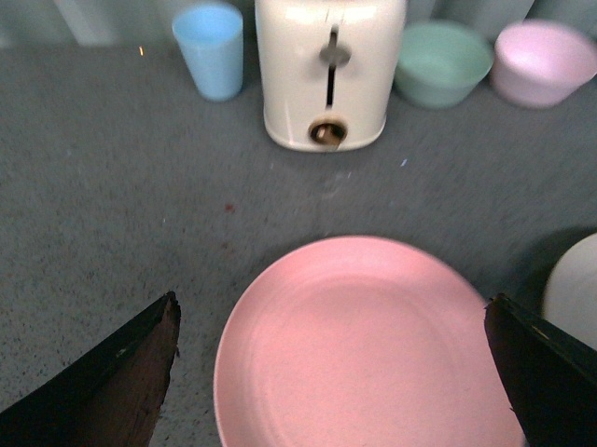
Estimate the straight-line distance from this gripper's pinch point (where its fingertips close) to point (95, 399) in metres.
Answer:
0.06

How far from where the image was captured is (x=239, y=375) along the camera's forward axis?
0.29m

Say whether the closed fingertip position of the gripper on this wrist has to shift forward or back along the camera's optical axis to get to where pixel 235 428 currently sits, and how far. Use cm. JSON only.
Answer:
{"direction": "forward", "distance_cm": 16.2}

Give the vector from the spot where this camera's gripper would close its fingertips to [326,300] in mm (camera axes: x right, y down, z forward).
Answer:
(17, 42, 229)

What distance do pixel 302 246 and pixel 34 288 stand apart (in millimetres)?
248

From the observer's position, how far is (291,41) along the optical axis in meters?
0.30

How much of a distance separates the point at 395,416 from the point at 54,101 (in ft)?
1.75

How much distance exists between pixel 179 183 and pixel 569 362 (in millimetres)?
382

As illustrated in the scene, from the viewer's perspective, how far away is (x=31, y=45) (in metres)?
0.54

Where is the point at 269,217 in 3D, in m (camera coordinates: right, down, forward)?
(-0.029, -0.012, 0.378)

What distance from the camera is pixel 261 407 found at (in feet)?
0.92

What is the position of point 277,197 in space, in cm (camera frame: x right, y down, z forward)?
(-2.1, -3.2, 39.1)

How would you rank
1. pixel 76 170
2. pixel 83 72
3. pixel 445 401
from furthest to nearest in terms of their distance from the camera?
pixel 83 72, pixel 76 170, pixel 445 401

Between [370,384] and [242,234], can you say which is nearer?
[370,384]

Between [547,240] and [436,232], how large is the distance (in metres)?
0.11

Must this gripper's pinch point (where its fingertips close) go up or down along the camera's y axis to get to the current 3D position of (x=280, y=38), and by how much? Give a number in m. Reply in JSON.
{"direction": "up", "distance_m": 0.177}

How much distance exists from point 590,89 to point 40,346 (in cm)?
68.2

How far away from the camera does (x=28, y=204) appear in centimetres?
38.8

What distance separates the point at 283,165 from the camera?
0.41 meters

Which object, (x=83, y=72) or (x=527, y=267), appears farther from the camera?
(x=83, y=72)

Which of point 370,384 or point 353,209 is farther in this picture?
point 353,209

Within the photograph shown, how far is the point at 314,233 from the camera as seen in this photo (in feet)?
1.21

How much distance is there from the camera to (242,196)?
15.39 inches

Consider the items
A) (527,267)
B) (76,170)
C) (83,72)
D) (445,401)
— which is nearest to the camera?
(445,401)

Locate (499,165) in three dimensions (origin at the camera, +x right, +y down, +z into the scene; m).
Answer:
(0.226, -0.071, 0.415)

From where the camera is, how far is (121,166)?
16.31 inches

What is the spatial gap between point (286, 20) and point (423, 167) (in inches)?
8.44
